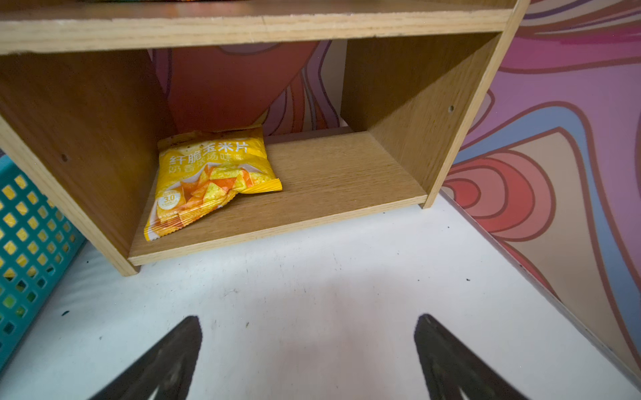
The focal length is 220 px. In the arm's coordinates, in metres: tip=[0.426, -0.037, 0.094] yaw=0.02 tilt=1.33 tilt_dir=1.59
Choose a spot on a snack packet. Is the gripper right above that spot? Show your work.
Snack packet: at (214, 165)
Spot straight below the gripper: (305, 383)
Error right in the image ≈ -0.096 m
Error up in the image ≈ 0.165 m
Image right, in the arm's axes = (cos(yaw), sin(yaw)) = (cos(0.02), sin(0.02)) = (1.000, 0.020)
Image up, in the arm's axes = (-sin(yaw), cos(yaw)) = (-0.020, 1.000)
Move = error right × image right + error up × image up = -0.096 × (1.000, 0.020) + 0.165 × (-0.020, 1.000) = (-0.099, 0.163) m
New position = tip + move = (0.426, -0.037) + (-0.099, 0.163) = (0.327, 0.126) m
Length of the move = √((-0.099)² + 0.163²) = 0.191 m
Lined up (within 0.02 m)? 0.191 ≥ 0.02, so no
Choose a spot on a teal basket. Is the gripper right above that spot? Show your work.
Teal basket: at (41, 240)
Spot straight below the gripper: (305, 383)
Error right in the image ≈ -0.211 m
Error up in the image ≈ 0.079 m
Image right, in the arm's axes = (cos(yaw), sin(yaw)) = (cos(0.02), sin(0.02)) = (1.000, 0.020)
Image up, in the arm's axes = (-sin(yaw), cos(yaw)) = (-0.020, 1.000)
Move = error right × image right + error up × image up = -0.211 × (1.000, 0.020) + 0.079 × (-0.020, 1.000) = (-0.213, 0.075) m
New position = tip + move = (0.426, -0.037) + (-0.213, 0.075) = (0.213, 0.038) m
Length of the move = √((-0.213)² + 0.075²) = 0.226 m
Lined up (within 0.02 m)? 0.226 ≥ 0.02, so no
